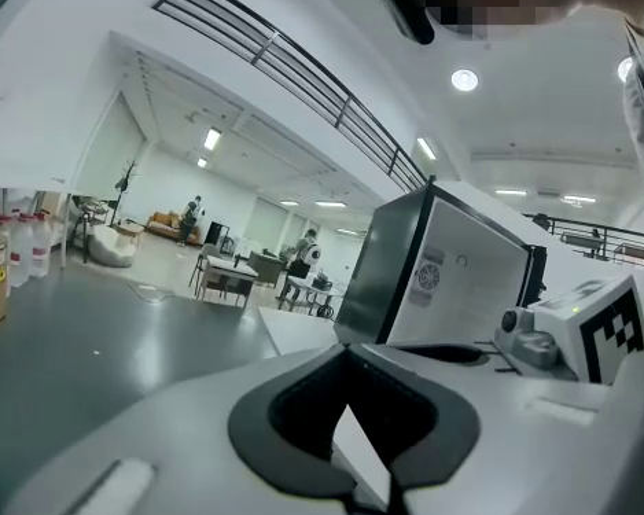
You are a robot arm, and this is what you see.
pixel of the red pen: Not in view
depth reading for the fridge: 0.63 m
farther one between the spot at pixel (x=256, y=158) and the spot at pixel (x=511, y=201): The spot at pixel (x=511, y=201)
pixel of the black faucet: No black faucet in view
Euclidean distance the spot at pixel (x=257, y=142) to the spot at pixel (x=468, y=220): 3.93 m
